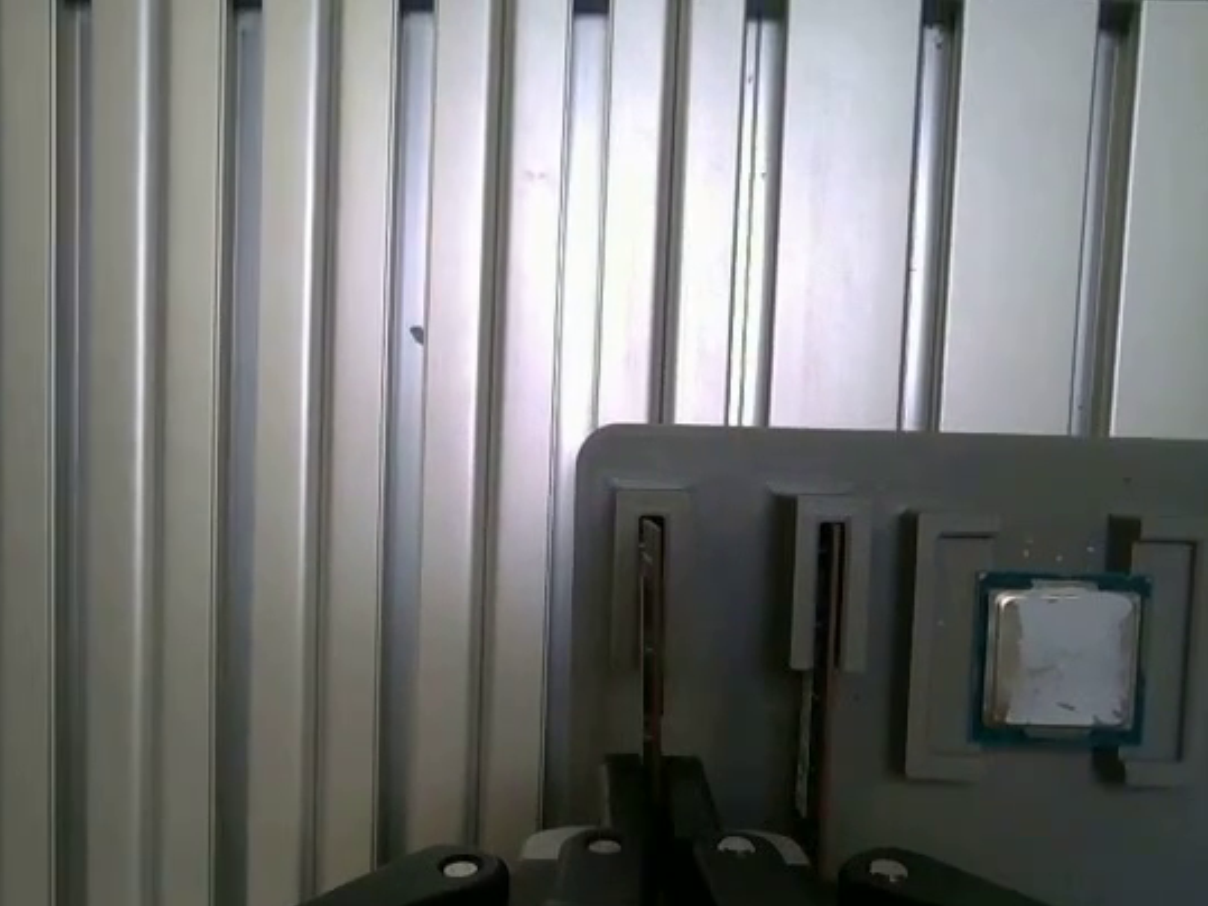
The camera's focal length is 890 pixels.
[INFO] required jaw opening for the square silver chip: 1.3 inches
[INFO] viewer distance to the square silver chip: 7.2 inches
